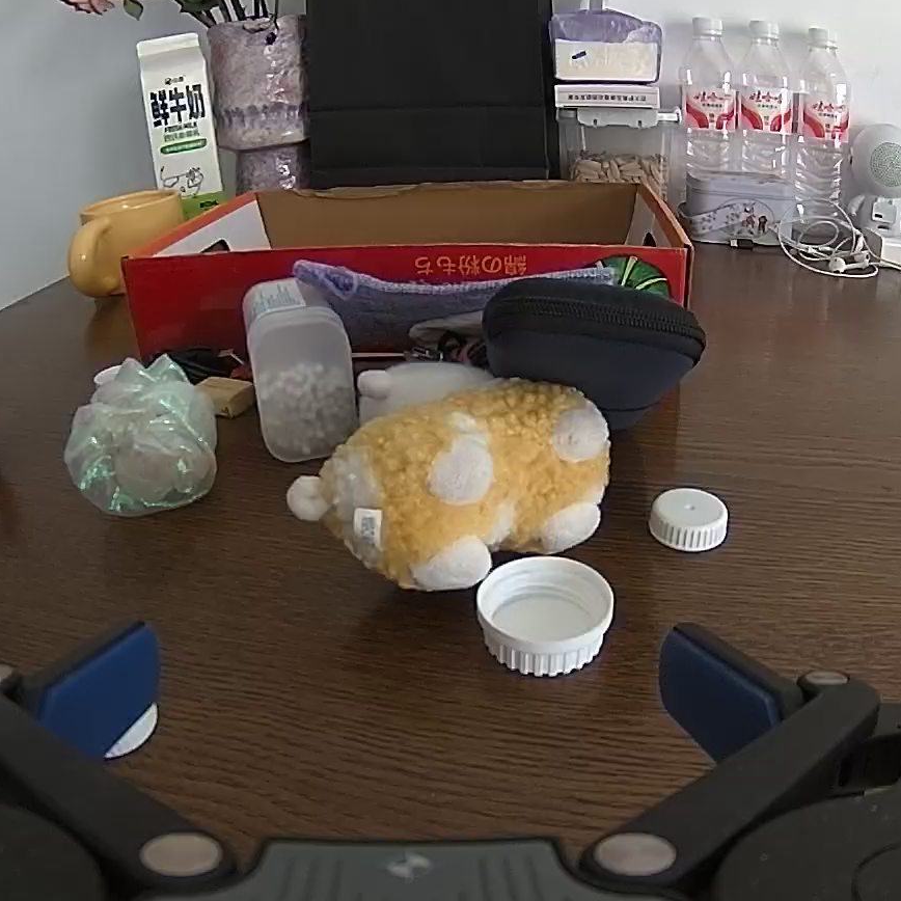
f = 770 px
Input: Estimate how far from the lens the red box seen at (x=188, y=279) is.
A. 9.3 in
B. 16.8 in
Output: B
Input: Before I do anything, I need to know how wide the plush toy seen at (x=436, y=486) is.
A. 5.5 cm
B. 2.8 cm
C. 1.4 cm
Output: A
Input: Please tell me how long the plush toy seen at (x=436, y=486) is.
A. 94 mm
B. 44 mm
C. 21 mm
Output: A
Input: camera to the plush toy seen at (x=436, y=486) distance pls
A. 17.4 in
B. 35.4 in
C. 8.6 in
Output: C
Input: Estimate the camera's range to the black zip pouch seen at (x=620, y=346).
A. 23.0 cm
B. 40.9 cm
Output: A
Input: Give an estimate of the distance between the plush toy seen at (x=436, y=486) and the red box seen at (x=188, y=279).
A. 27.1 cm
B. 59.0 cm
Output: A
